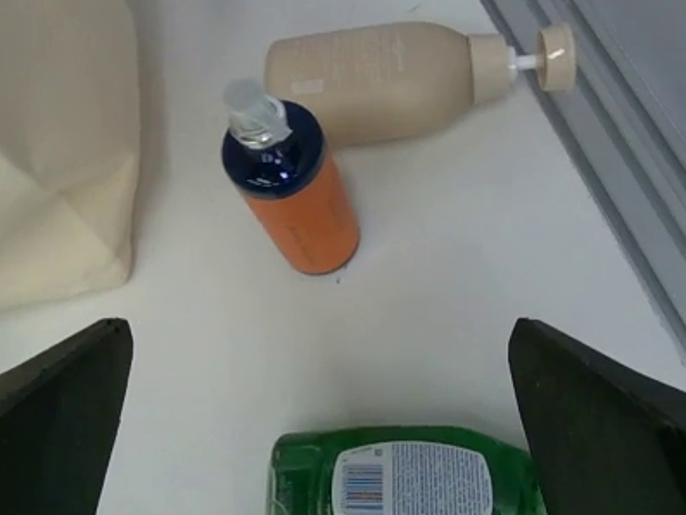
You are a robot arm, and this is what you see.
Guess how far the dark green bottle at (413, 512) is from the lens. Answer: ~35.7 cm
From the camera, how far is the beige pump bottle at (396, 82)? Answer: ~44.3 cm
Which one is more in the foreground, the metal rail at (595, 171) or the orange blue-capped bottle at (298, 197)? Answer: The orange blue-capped bottle
